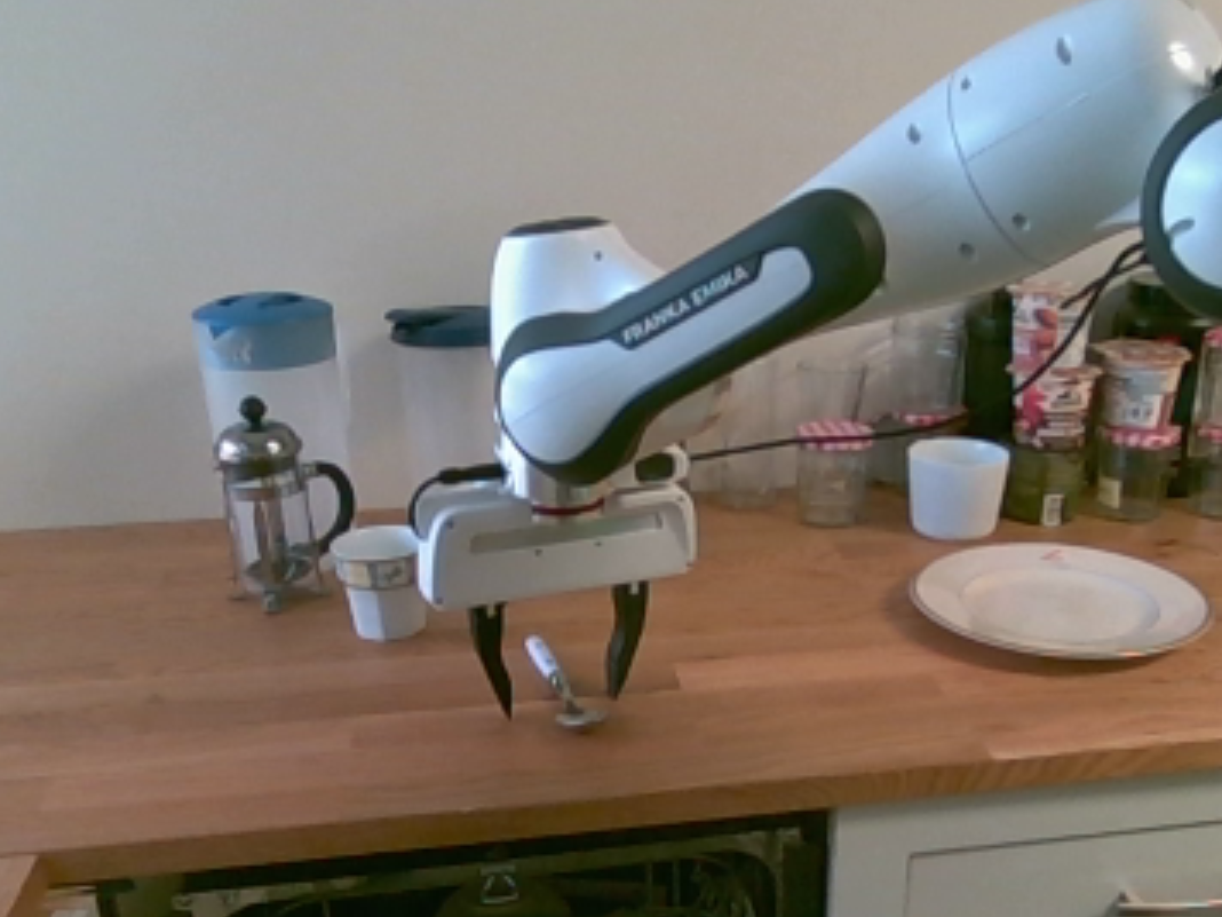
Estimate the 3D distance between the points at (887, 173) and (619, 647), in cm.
44.5
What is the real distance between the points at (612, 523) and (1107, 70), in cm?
46.5
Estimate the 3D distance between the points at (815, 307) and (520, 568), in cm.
34.1
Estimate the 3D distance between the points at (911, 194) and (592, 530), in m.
0.372
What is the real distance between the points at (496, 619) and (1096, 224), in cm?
49.3
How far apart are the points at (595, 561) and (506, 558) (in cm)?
6.6
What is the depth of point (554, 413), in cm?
77.2
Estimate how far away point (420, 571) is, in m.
0.948
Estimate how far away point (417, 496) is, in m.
0.922
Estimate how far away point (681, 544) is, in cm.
100.4
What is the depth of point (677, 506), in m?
0.984
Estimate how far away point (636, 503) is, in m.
0.964
